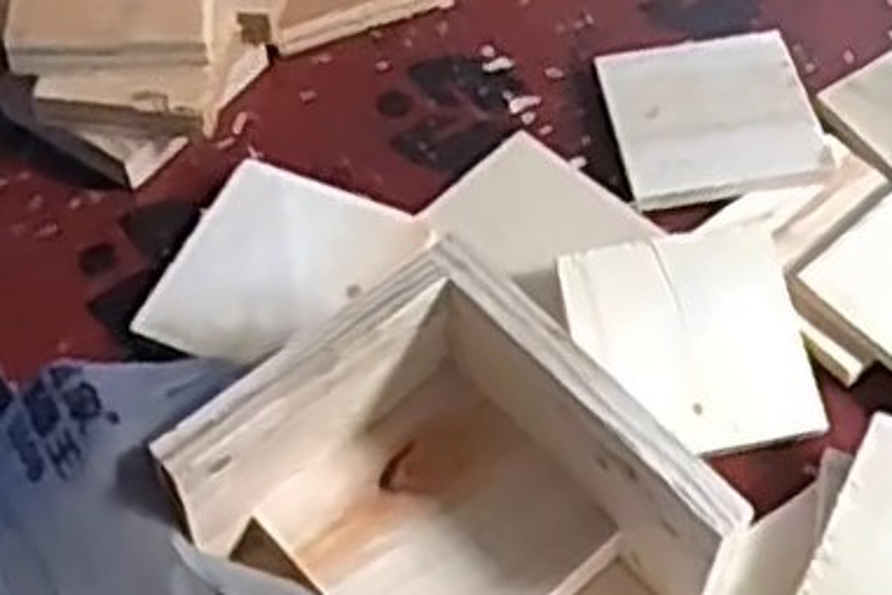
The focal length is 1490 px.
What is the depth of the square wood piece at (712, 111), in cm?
66.6
